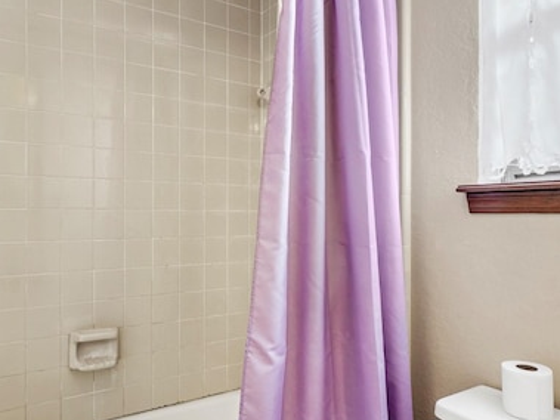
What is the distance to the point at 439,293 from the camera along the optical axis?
136 cm

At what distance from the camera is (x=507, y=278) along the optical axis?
1.21 meters

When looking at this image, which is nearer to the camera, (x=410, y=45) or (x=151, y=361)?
(x=410, y=45)

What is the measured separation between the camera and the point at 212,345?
2037mm

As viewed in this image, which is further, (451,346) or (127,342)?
(127,342)

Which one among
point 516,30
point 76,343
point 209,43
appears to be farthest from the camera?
point 209,43

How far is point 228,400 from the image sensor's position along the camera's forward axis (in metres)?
2.02

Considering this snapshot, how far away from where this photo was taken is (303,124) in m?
1.24

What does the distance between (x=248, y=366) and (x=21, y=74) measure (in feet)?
3.89

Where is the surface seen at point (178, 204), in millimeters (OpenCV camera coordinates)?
(-402, -22, 1915)

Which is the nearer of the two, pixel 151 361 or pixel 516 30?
pixel 516 30

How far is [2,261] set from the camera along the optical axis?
154 cm

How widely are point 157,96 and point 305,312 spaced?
3.44ft

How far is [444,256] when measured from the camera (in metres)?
1.34

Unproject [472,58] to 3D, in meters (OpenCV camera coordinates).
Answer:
(0.48, -0.38, 1.26)

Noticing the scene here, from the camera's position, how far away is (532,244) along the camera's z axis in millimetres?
1156

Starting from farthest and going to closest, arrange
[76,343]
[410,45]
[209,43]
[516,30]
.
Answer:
[209,43]
[76,343]
[410,45]
[516,30]

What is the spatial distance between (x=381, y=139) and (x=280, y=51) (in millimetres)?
355

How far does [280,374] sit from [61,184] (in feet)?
3.29

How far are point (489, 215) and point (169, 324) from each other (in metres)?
1.23

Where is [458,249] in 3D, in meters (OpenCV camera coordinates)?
(0.46, 0.10, 1.31)

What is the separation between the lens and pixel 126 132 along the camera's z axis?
1.77 meters

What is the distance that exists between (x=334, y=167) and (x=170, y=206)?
825 millimetres
